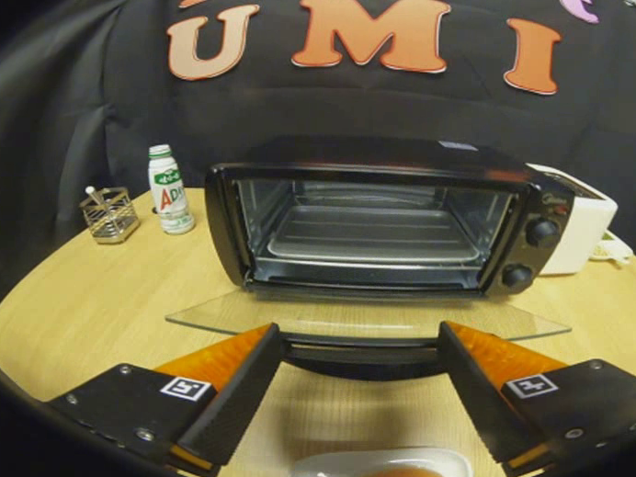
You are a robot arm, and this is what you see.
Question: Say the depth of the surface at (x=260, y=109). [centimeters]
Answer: roughly 78.7 centimeters

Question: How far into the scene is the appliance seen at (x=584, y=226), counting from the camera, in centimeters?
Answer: roughly 27.7 centimeters

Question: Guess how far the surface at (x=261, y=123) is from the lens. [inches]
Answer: roughly 31.9 inches

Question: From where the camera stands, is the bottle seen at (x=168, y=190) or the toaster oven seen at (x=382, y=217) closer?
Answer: the toaster oven

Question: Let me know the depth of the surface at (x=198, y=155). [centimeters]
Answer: roughly 91.1 centimeters

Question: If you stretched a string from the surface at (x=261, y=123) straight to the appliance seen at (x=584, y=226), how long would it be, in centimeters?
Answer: roughly 82.6 centimeters

